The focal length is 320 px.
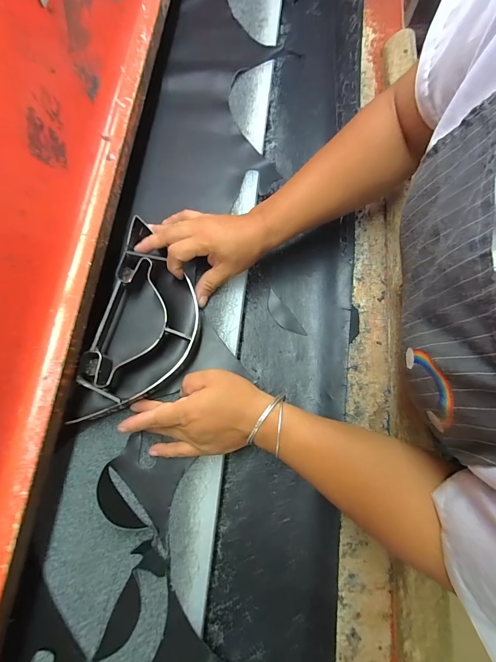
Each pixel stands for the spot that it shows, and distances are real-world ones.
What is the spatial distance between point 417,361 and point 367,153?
0.787 ft

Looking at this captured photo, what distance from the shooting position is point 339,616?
337mm

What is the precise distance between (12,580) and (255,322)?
358mm

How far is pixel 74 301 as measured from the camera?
34.1 cm

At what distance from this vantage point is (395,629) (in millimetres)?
325

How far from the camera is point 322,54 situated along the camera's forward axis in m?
0.557

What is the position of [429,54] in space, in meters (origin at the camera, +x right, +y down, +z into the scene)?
(0.157, -0.239, 0.278)

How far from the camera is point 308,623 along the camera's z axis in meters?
0.340

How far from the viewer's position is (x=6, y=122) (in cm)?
25.6

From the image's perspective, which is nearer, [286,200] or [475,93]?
[475,93]

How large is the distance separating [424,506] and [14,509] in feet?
1.172

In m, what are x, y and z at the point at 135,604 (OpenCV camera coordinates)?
(-0.115, 0.278, 0.327)

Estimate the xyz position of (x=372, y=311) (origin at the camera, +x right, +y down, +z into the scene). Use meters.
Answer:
(0.165, -0.026, 0.427)

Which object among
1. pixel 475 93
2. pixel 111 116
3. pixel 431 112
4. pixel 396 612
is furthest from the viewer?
pixel 111 116

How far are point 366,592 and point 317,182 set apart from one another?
452 millimetres

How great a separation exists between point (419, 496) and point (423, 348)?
0.418 ft

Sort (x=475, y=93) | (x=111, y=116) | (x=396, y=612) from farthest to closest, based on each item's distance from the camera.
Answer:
(x=111, y=116)
(x=396, y=612)
(x=475, y=93)

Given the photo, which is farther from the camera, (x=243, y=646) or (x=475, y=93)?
(x=243, y=646)

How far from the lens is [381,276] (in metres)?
0.439

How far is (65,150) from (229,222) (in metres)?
0.182

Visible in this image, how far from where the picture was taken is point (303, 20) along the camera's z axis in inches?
23.59

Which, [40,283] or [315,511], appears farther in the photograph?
[315,511]

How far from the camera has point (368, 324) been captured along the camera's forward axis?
422 millimetres
